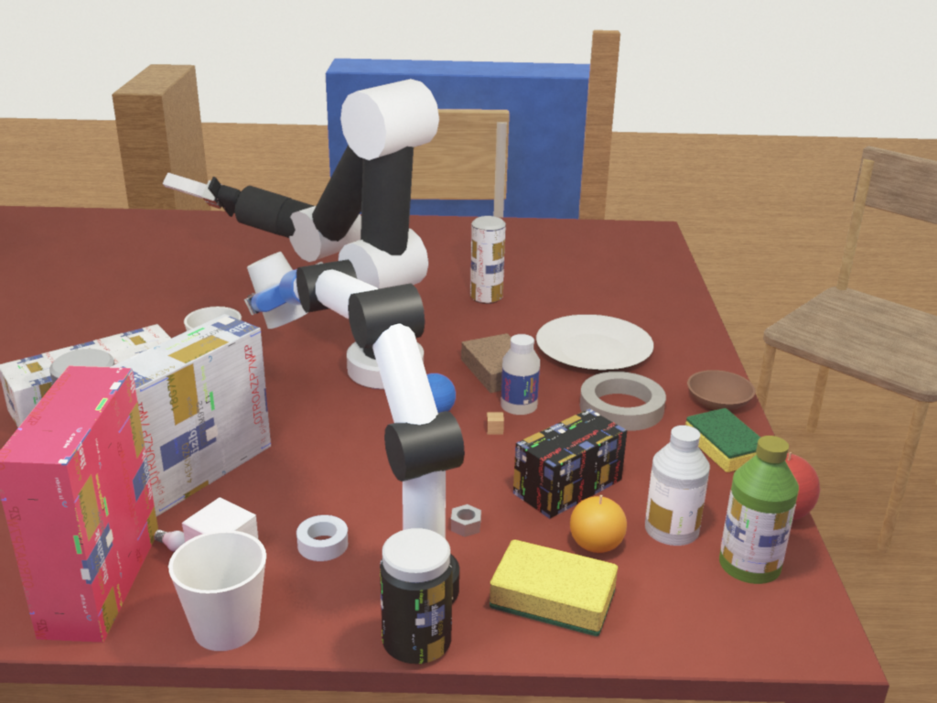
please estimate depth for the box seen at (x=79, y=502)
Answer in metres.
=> 0.89 metres
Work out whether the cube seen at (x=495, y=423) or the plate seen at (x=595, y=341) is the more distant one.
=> the plate
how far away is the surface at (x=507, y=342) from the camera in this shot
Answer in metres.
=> 1.45 metres
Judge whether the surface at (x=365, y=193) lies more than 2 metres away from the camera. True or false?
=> false
